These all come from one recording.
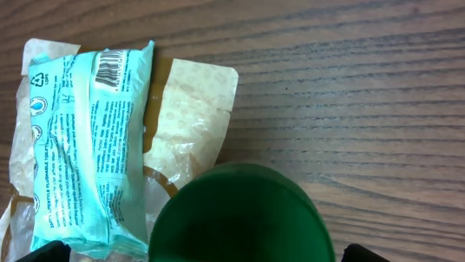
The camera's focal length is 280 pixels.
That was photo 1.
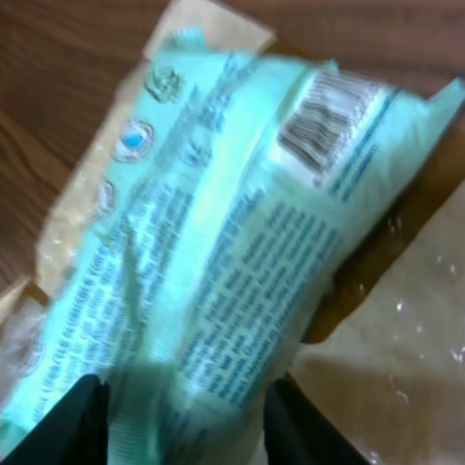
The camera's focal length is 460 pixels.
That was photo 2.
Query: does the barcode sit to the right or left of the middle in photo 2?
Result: right
